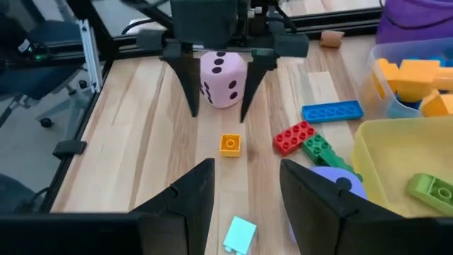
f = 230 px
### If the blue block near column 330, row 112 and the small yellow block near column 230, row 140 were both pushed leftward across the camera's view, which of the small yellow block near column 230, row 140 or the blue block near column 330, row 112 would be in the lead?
The small yellow block.

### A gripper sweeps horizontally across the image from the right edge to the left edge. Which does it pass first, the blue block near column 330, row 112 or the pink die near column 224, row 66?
The blue block.

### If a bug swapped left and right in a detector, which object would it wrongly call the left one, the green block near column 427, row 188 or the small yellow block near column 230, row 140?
The green block.

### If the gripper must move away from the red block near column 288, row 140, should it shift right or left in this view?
Left.

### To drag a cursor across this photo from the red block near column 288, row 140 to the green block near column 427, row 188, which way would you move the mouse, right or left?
Right.

